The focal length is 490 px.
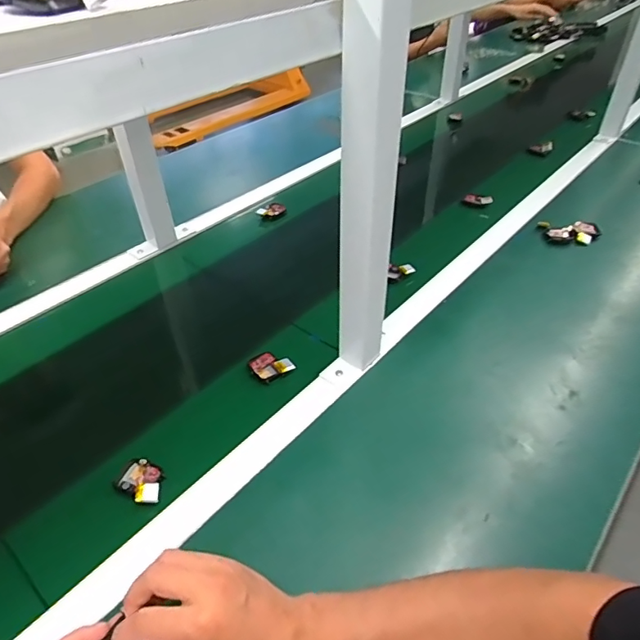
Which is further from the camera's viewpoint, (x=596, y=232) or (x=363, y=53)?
(x=596, y=232)

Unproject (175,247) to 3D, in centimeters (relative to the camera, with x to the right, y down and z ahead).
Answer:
(-25.3, -12.7, 85.1)

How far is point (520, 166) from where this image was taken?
105.7 cm

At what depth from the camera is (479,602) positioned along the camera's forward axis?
0.35m

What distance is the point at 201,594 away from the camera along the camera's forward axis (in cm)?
33.8

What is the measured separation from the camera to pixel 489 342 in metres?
0.63

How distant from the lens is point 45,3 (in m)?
0.25

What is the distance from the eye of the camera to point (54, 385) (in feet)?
3.47

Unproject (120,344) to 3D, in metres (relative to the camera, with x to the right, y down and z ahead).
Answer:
(-0.457, 0.057, 1.113)

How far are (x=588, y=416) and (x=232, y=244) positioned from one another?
627mm

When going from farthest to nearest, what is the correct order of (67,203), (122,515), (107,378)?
(107,378) > (67,203) > (122,515)

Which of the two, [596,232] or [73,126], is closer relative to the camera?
[73,126]

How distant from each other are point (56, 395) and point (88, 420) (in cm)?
9.3

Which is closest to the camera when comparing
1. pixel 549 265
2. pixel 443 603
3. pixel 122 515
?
pixel 443 603

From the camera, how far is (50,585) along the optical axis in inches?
17.25

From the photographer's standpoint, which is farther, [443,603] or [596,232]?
[596,232]

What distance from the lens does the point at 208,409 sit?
603mm

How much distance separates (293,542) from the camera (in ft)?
1.49

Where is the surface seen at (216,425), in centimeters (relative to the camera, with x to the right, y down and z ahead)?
(-12.8, 13.0, 59.9)

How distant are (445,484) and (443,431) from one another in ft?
0.19

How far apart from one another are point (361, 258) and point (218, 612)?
0.34 m

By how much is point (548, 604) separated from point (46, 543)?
43.5cm

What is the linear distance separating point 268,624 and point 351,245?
344mm
